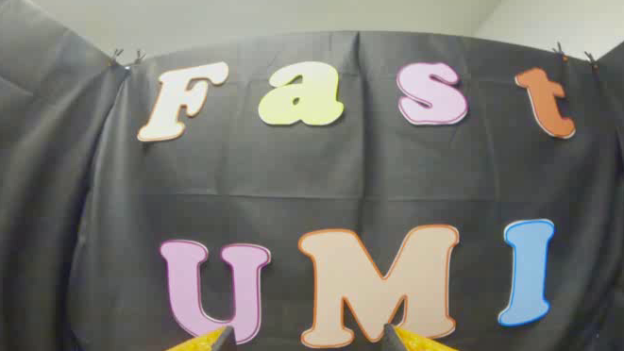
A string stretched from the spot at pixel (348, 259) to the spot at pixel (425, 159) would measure 34.0 cm.
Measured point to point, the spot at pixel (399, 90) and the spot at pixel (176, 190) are 68.8 cm apart.
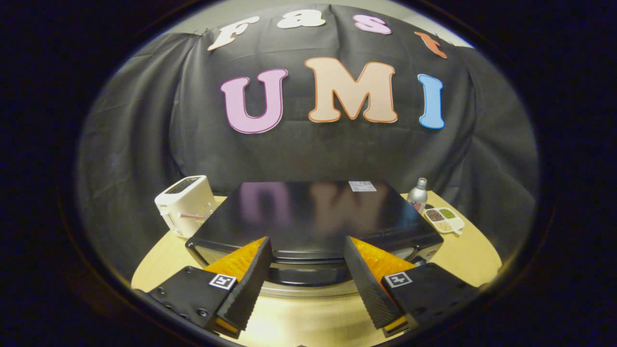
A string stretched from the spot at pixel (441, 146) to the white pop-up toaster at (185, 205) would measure 107.5 cm.
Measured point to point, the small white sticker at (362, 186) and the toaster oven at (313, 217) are 14.3 cm apart.
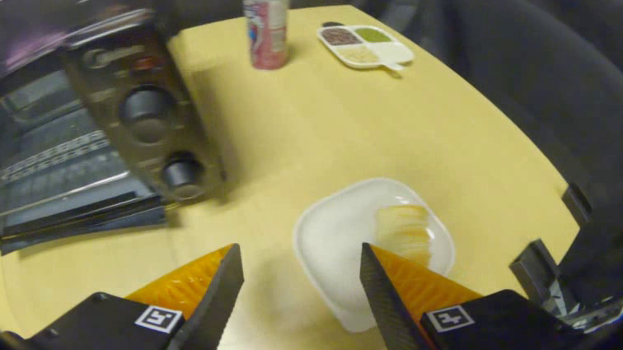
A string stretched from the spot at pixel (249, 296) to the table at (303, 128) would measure 22.8 cm.
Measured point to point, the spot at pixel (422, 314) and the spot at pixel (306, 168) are 23.4 cm apart.
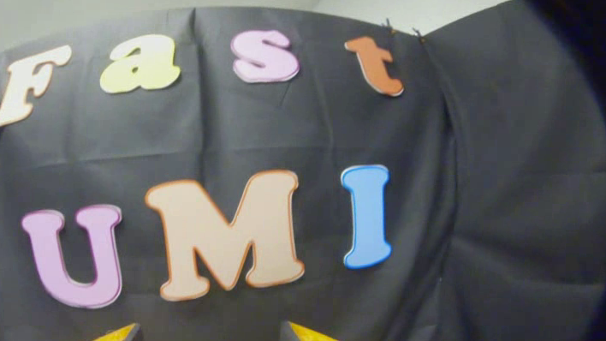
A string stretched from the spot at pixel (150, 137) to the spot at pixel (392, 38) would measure 111.5 cm.
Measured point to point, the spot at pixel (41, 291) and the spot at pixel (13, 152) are 46.5 cm apart.
